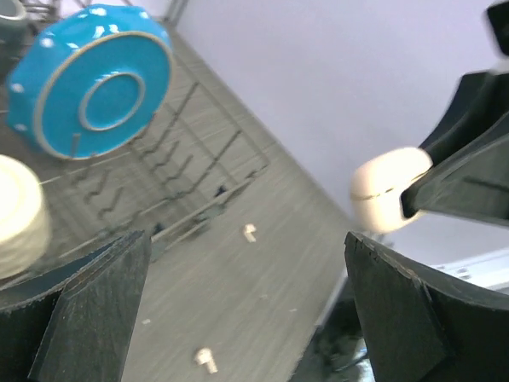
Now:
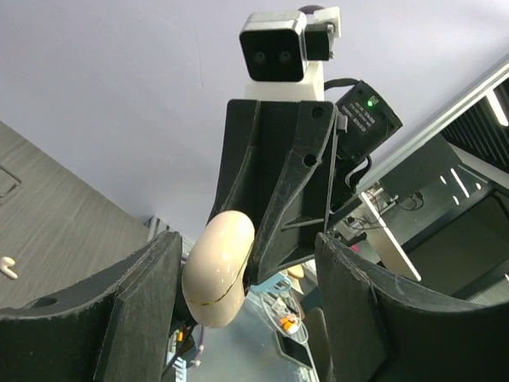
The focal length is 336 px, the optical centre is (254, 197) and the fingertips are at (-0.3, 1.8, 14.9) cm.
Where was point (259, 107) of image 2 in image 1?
[495, 79]
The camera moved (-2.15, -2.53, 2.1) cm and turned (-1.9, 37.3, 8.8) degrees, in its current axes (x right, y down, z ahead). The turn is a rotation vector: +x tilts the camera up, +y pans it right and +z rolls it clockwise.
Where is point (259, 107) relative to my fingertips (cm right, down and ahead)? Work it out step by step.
Match in image 1: (495, 79)
Lens distortion: too large to triangulate
Estimated depth ≈ 22.9 cm
Right of the camera = (x - centre x) × depth / focal length = (259 - 254) × 22.9 / 336 = 0.3 cm
Down from the camera = (y - centre y) × depth / focal length = (107 - 197) × 22.9 / 336 = -6.1 cm
Offset = (right, down, depth) - fingertips = (0.3, -6.1, 22.9) - (-0.3, 1.8, 14.9) = (0.6, -7.9, 8.0) cm
If I closed now, would that point be between the fingertips? no
